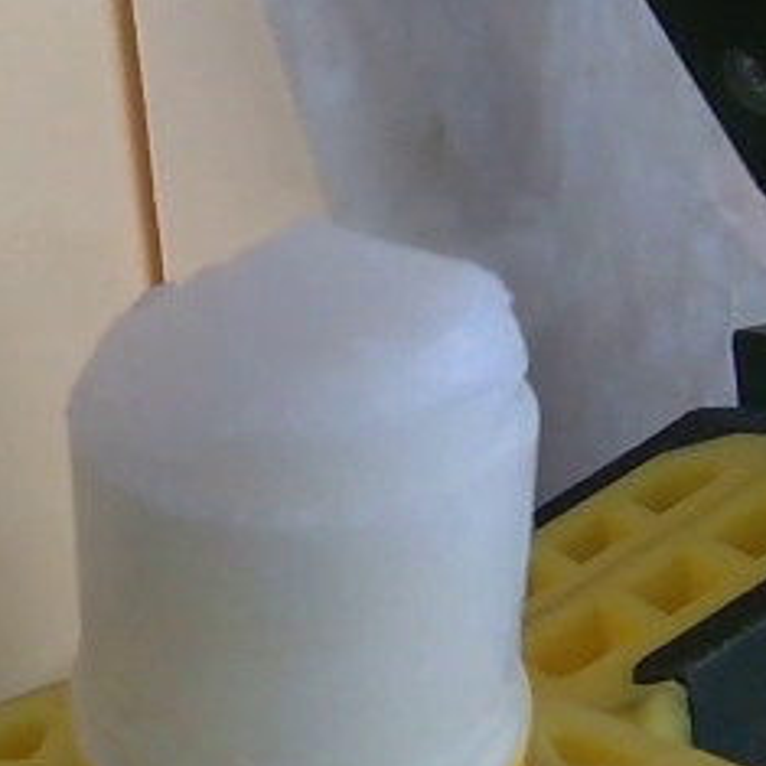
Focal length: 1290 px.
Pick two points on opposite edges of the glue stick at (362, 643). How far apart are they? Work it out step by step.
Physical size ≈ 2.2 cm
Endpoints: (83, 643), (516, 643)
Size in pixels = 516 − 83 = 433 px
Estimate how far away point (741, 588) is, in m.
0.12
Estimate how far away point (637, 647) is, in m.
0.12
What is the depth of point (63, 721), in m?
0.08
